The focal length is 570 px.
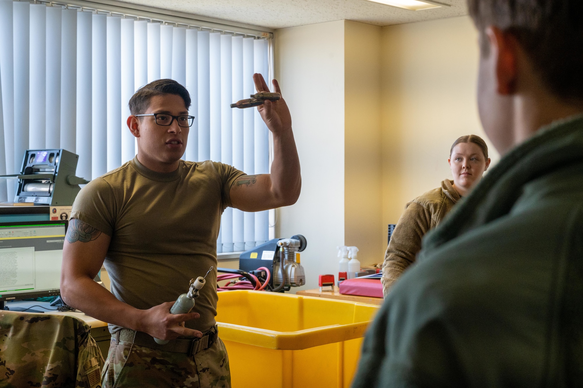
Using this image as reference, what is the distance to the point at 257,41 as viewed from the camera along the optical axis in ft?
14.4

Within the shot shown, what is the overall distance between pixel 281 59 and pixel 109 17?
1334 millimetres

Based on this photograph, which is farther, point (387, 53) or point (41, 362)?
point (387, 53)

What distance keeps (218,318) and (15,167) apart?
1.70 meters

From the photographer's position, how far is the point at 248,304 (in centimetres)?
249

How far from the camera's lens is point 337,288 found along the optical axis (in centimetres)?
342

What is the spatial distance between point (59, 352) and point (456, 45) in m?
3.46

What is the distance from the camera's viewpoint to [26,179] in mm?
2979

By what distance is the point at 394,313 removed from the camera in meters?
0.39

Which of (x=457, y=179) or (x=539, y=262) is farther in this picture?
(x=457, y=179)

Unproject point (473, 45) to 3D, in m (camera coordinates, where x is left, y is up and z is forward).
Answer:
(-1.25, 1.02, 3.87)

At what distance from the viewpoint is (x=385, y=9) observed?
3828mm

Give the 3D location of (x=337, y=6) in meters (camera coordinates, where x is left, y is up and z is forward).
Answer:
(-0.31, 1.23, 3.73)

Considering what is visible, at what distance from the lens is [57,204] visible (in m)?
2.77

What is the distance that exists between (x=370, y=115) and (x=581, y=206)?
3987 mm

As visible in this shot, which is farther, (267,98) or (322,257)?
(322,257)

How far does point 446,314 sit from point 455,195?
6.12ft

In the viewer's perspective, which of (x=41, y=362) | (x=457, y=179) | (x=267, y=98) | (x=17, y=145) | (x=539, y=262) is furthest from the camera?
(x=17, y=145)

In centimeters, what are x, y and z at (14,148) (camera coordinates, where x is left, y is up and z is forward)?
(162, 27, 332)

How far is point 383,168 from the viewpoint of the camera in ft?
14.4

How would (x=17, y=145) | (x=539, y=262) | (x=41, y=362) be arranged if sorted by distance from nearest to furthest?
(x=539, y=262) < (x=41, y=362) < (x=17, y=145)

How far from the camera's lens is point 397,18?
409 centimetres

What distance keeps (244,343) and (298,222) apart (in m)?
2.65
